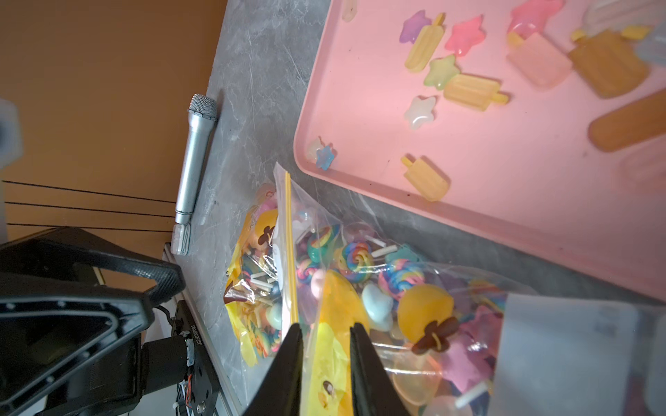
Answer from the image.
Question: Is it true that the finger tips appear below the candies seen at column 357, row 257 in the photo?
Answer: Yes.

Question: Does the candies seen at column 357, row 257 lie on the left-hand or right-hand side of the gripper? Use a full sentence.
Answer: The candies seen at column 357, row 257 lies to the gripper's right.

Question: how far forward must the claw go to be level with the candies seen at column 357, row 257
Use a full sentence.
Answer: The candies seen at column 357, row 257 lies ahead of the gripper tips, along the gripper axis, by 2.3 in.

